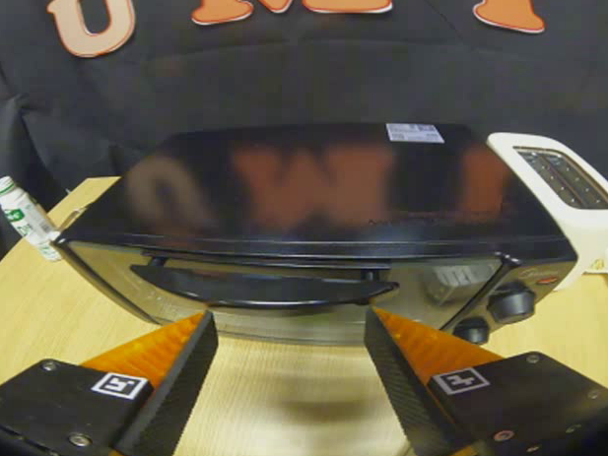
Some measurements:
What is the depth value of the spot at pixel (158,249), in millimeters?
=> 186mm
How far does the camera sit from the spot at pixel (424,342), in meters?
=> 0.110m
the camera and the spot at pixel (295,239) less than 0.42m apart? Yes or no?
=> yes
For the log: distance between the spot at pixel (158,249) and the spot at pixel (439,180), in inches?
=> 8.2in
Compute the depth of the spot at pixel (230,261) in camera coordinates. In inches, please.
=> 7.1in
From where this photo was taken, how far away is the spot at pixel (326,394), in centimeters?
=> 26.8cm
